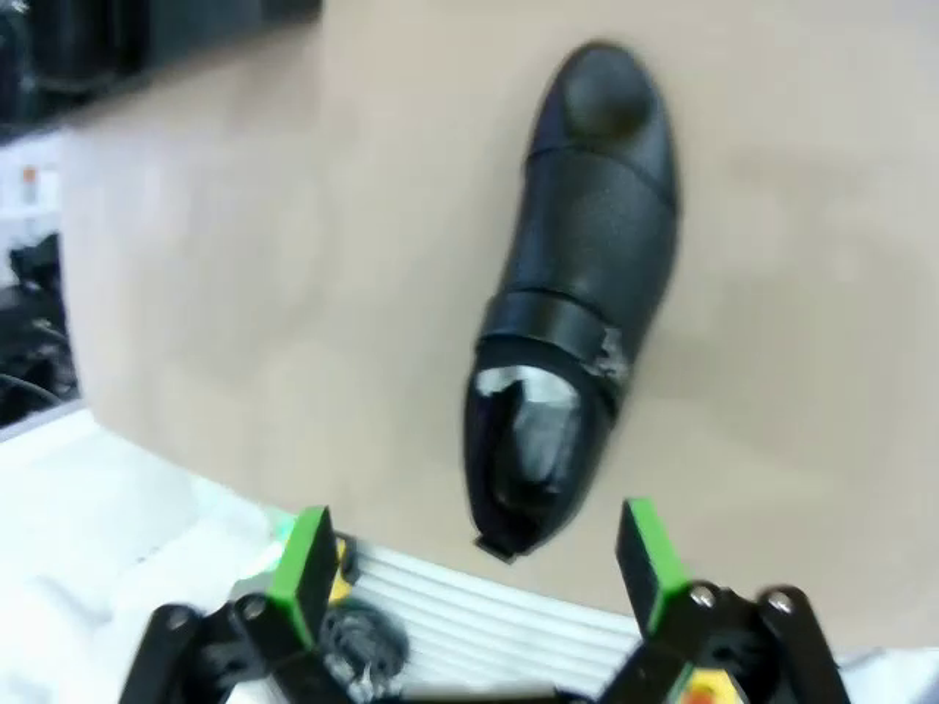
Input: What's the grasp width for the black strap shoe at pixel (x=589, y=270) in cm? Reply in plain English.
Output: 7.8cm or so.
